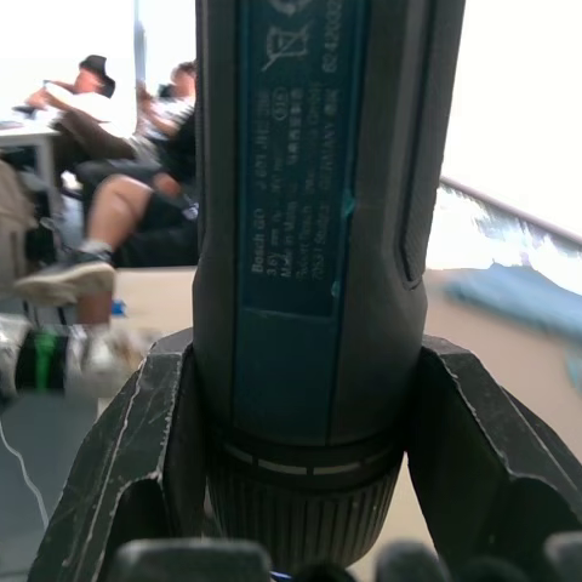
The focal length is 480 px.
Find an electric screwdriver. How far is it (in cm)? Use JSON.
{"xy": [324, 97], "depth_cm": 5.6}
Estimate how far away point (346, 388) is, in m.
0.069
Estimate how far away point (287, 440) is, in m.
0.073
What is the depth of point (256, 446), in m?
0.076
